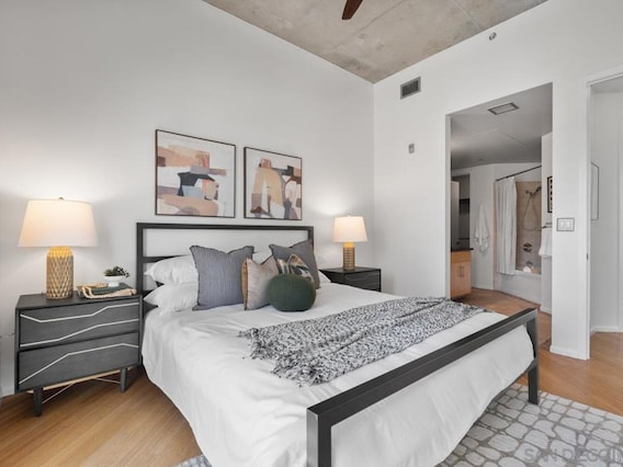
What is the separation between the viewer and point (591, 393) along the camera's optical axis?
2.21 meters

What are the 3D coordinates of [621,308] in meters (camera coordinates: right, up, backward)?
(3.32, -0.81, -3.53)

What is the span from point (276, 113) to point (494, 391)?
3070mm

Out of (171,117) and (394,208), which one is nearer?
(171,117)

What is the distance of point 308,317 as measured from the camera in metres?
2.02

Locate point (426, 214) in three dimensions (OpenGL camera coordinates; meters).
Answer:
(1.39, 0.23, -3.95)

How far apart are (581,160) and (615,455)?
7.42 feet

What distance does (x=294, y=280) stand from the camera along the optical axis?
217 cm

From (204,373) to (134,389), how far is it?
4.09 ft

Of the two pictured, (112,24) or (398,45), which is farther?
(398,45)

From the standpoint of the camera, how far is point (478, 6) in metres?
3.04

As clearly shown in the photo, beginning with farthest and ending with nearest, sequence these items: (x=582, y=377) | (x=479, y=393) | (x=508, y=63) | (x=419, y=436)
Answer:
(x=508, y=63) → (x=582, y=377) → (x=479, y=393) → (x=419, y=436)

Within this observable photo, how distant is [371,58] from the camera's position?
153 inches

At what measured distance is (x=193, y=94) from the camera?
2.88 meters

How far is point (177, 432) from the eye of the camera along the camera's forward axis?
1.74 meters

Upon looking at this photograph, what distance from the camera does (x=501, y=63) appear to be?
10.9 ft

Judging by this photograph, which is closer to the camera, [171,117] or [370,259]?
[171,117]

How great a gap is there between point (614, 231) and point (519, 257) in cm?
238

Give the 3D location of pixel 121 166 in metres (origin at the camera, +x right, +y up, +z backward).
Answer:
(-1.49, 0.53, -2.49)

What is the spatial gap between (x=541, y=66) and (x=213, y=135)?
3.12 m

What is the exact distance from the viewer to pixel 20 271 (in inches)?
83.6

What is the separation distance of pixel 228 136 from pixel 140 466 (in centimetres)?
258

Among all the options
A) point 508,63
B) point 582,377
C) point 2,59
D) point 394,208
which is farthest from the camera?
point 394,208
